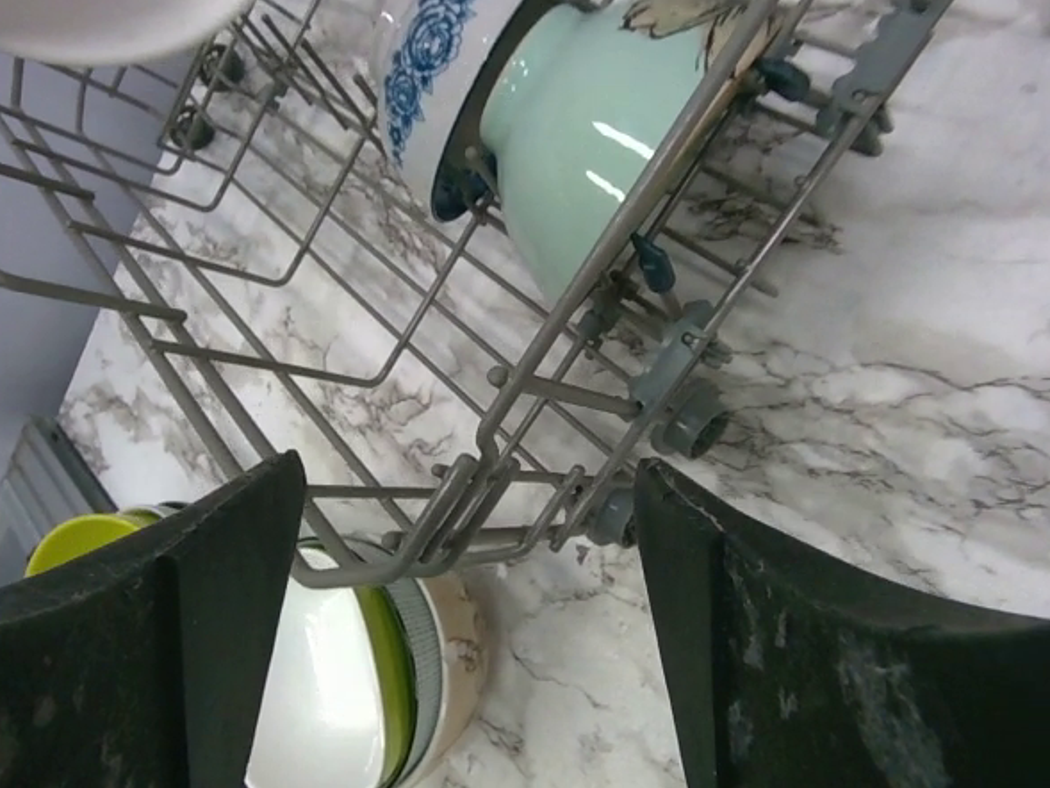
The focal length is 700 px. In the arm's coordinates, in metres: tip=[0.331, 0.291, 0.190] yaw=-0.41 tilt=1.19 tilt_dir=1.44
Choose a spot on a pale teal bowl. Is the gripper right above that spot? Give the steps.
Pale teal bowl: at (596, 84)
Going straight down, the gripper lands at: (723, 509)
Gap right in the image ≈ 0.017 m, ignoring height (the point only appears left of the landing spot because of the viewpoint)
Gap up in the image ≈ 0.112 m
Image right, in the arm's axes = (cos(yaw), sin(yaw)) = (cos(-0.41), sin(-0.41)) = (0.917, -0.399)
Image up, in the arm's axes = (-sin(yaw), cos(yaw)) = (0.399, 0.917)
Move = gap right × image right + gap up × image up = 0.017 × (0.917, -0.399) + 0.112 × (0.399, 0.917) = (0.060, 0.096) m
Goal = tip + move = (0.331, 0.291) + (0.060, 0.096) = (0.391, 0.387) m
Distance to move = √(0.060² + 0.096²) = 0.113 m
Lined up (within 0.02 m)? 0.113 ≥ 0.02, so no
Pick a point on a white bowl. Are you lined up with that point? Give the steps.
White bowl: at (68, 8)
Going straight down, the gripper lands at: (723, 509)
Gap right in the image ≈ -0.068 m
Gap up in the image ≈ 0.108 m
Image right, in the arm's axes = (cos(yaw), sin(yaw)) = (cos(-0.41), sin(-0.41)) = (0.917, -0.399)
Image up, in the arm's axes = (-sin(yaw), cos(yaw)) = (0.399, 0.917)
Move = gap right × image right + gap up × image up = -0.068 × (0.917, -0.399) + 0.108 × (0.399, 0.917) = (-0.019, 0.126) m
Goal = tip + move = (0.331, 0.291) + (-0.019, 0.126) = (0.312, 0.417) m
Distance to move = √((-0.019)² + 0.126²) = 0.127 m
Lined up (within 0.02 m)? 0.127 ≥ 0.02, so no
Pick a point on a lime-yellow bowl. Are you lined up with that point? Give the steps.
Lime-yellow bowl: at (77, 537)
Going straight down, the gripper lands at: (723, 509)
Gap right in the image ≈ -0.318 m
Gap up in the image ≈ -0.006 m
Image right, in the arm's axes = (cos(yaw), sin(yaw)) = (cos(-0.41), sin(-0.41)) = (0.917, -0.399)
Image up, in the arm's axes = (-sin(yaw), cos(yaw)) = (0.399, 0.917)
Move = gap right × image right + gap up × image up = -0.318 × (0.917, -0.399) + (-0.006) × (0.399, 0.917) = (-0.294, 0.121) m
Goal = tip + move = (0.331, 0.291) + (-0.294, 0.121) = (0.037, 0.412) m
Distance to move = √((-0.294)² + 0.121²) = 0.318 m
Lined up (within 0.02 m)? 0.318 ≥ 0.02, so no
